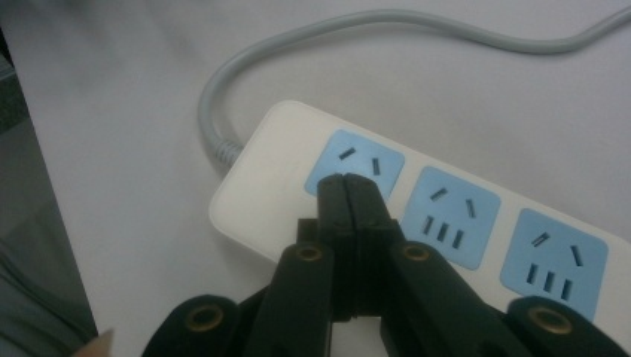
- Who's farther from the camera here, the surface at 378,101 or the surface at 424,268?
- the surface at 378,101
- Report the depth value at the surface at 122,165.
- 0.175 metres
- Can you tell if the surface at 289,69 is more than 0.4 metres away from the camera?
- no
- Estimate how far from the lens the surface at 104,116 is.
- 0.186 metres
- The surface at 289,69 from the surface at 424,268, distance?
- 0.158 metres
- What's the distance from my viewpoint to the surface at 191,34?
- 0.205 metres
